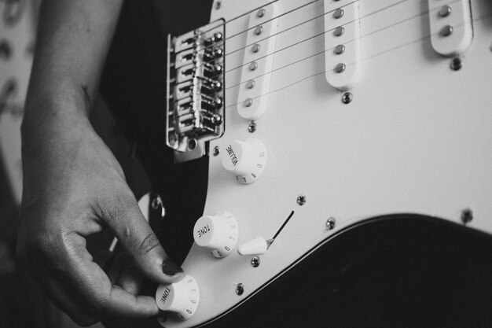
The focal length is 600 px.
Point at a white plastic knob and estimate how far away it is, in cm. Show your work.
Pixel: (245, 159)
Opposite edges: (244, 182), (246, 139)
Size in pixels = sqrt((246 - 244)^2 + (182 - 139)^2) = 43 px
Physical size: about 2.3 cm
Distance from the camera = focal length * physical size / size in pixels = 600 * 2.3 / 43 = 32.1 cm
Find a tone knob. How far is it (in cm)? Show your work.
Pixel: (217, 234)
Opposite edges: (194, 227), (236, 239)
Size in pixels = sqrt((236 - 194)^2 + (239 - 227)^2) = 44 px
Physical size: about 2.4 cm
Distance from the camera = focal length * physical size / size in pixels = 600 * 2.4 / 44 = 32.7 cm
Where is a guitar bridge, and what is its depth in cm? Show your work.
Pixel: (196, 90)
Opposite edges: (186, 160), (202, 27)
Size in pixels = sqrt((202 - 186)^2 + (160 - 27)^2) = 134 px
Physical size: about 8.3 cm
Distance from the camera = focal length * physical size / size in pixels = 600 * 8.3 / 134 = 37.2 cm
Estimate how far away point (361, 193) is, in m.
0.29
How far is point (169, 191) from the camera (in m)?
0.37
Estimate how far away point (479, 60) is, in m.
0.27
